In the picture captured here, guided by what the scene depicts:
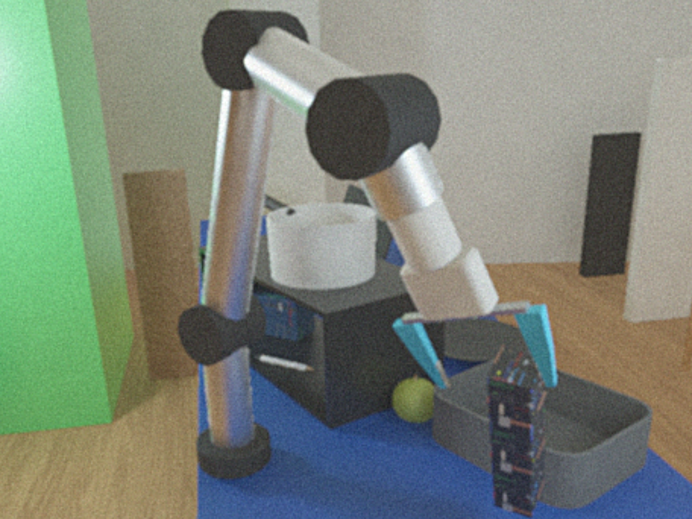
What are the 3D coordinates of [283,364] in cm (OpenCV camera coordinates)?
(-10.7, 18.1, 112.3)

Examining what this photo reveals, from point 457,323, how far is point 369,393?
36.8 cm

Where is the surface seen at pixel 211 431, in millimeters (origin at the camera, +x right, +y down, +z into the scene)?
(-173, 223, 837)

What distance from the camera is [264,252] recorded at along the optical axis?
119.4 centimetres

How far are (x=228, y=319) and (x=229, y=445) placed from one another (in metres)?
0.175

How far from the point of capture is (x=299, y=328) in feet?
4.031

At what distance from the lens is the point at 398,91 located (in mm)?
501

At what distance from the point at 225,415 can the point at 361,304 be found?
0.794 feet

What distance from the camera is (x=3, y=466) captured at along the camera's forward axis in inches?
74.50

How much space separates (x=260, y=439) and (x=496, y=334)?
56.2 cm

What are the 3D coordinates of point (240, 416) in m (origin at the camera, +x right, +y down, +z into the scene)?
(-0.133, 0.199, 0.822)

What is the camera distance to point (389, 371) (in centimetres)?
97.7

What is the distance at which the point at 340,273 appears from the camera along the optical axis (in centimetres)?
98.7

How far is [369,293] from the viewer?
0.963 m

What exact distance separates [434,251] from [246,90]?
26.0 centimetres

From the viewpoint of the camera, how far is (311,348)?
1.197 meters

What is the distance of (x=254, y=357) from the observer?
1.163m

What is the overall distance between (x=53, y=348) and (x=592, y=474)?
5.717ft
